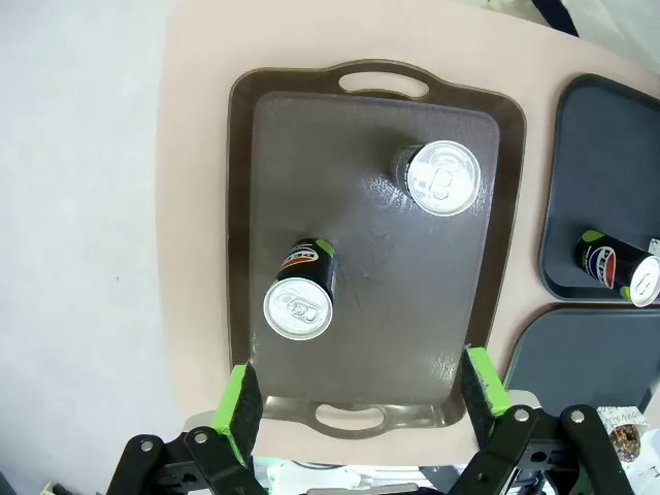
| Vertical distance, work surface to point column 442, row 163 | 12.1 centimetres |
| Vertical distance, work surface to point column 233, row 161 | 2.2 centimetres |
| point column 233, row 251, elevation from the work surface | 2.0 centimetres |
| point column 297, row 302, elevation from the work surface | 11.9 centimetres |
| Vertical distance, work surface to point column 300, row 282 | 11.9 centimetres |
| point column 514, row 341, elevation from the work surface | 0.0 centimetres |
